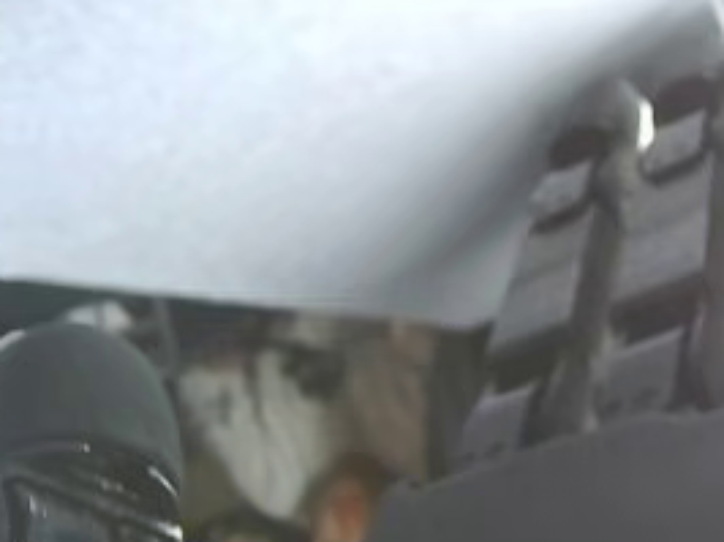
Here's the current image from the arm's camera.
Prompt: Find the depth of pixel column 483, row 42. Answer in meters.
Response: Roughly 0.371 m.

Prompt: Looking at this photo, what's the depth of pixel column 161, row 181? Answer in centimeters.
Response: 40.1 cm, roughly.

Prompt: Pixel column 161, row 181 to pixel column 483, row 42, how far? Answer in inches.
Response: Best guess: 5.7 in.

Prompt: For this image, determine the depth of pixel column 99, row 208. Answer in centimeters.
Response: Maybe 40.6 cm.

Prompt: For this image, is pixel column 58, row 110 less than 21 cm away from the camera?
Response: Nope.

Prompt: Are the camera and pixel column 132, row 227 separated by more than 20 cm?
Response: Yep.

